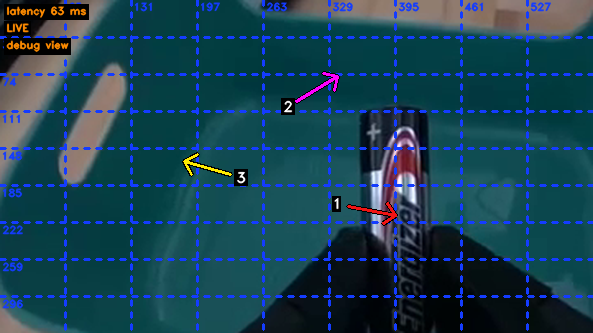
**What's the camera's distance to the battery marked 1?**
Roughly 0.097 meters from the viewpoint.

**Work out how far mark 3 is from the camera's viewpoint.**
I'd say 0.240 meters.

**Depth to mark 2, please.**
It's about 0.230 meters away.

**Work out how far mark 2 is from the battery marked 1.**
Just about 0.142 meters.

